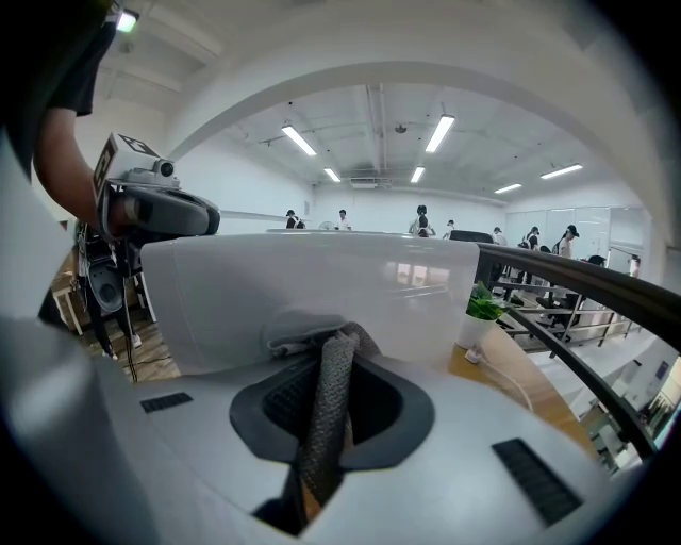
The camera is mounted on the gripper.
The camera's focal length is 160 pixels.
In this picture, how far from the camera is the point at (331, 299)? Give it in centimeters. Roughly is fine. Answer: 11
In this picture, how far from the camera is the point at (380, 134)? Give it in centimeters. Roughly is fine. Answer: 320
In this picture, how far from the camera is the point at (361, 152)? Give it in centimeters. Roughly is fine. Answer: 413
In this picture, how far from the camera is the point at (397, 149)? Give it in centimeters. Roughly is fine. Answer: 388
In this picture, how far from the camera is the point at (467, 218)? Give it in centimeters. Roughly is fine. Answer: 487
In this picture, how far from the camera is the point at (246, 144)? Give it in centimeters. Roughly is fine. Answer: 288
